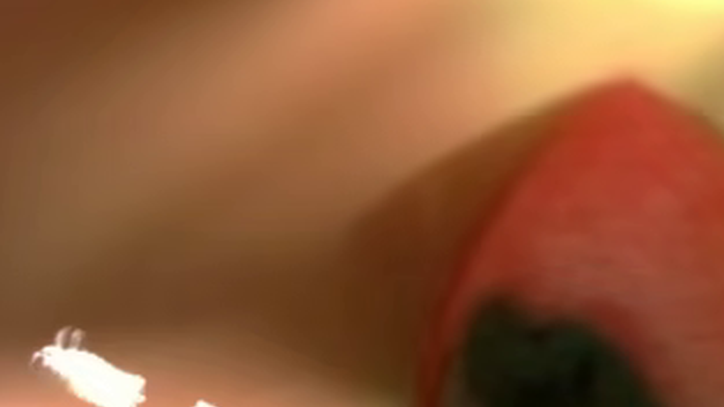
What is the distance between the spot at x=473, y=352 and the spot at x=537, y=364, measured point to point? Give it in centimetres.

Somewhere around 0.8 cm.

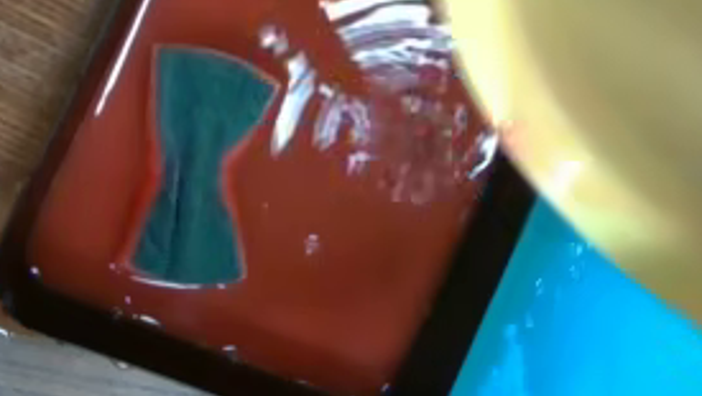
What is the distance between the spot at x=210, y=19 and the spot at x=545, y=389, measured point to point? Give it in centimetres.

Somewhere around 23.3 cm.

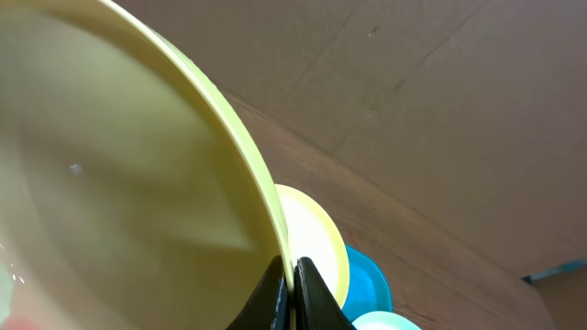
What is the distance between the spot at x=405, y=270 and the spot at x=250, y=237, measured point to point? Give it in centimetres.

Somewhere around 47.8 cm.

